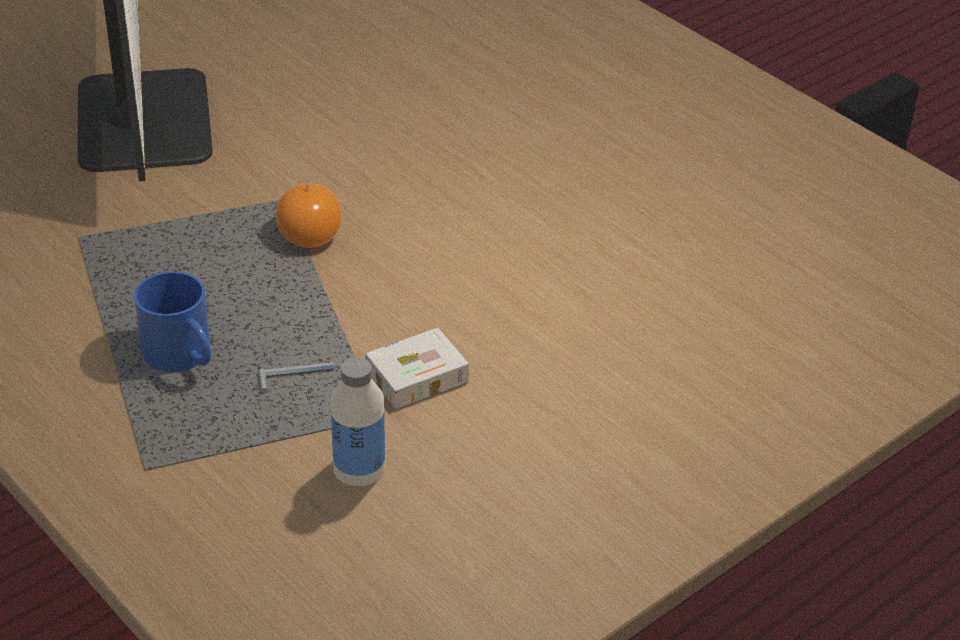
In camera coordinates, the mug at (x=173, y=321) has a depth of 6.0 ft.
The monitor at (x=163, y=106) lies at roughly 7.5 ft from the camera.
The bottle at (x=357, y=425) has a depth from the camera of 5.6 ft.
